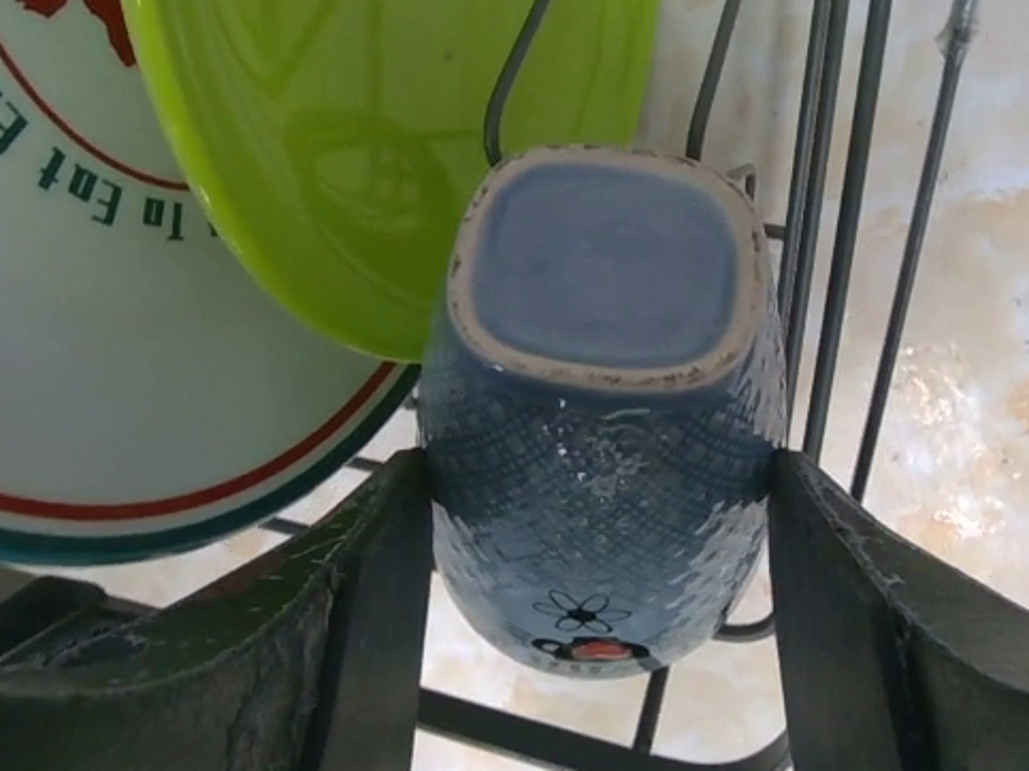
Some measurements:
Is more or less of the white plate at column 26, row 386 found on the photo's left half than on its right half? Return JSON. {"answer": "more"}
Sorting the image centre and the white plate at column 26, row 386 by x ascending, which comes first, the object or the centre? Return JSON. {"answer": "the object"}
